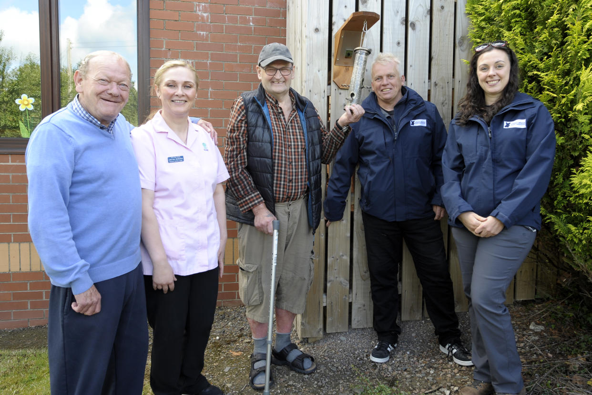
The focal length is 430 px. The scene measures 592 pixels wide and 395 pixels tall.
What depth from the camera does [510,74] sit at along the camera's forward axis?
9.21 feet

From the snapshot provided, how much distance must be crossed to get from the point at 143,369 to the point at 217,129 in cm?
264

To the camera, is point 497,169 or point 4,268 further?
point 4,268

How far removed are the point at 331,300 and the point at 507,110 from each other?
206 cm

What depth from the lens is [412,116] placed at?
3268 millimetres

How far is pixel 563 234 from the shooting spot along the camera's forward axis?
289 centimetres

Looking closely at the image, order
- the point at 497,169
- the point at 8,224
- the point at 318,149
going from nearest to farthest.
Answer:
1. the point at 497,169
2. the point at 318,149
3. the point at 8,224

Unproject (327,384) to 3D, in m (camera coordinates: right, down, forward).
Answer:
(0.23, 1.38, 3.17)

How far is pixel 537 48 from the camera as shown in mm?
3012

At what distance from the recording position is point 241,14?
14.3ft

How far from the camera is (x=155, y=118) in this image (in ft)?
8.07

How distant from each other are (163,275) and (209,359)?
1563mm

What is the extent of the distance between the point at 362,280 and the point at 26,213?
3253mm

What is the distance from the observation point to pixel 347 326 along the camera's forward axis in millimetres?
3793

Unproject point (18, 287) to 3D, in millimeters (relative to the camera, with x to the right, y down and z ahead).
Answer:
(-2699, 875, 4176)

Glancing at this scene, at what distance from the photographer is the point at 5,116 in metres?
4.18

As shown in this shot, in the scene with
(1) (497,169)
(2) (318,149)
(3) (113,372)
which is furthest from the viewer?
(2) (318,149)

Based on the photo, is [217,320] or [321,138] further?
[217,320]

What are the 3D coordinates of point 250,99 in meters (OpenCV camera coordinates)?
(-0.32, -0.69, 3.01)

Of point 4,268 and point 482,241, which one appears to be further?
point 4,268

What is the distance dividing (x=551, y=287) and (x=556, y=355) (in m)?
0.87

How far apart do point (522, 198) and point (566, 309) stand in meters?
1.78

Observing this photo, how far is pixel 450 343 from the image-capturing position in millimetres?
3367
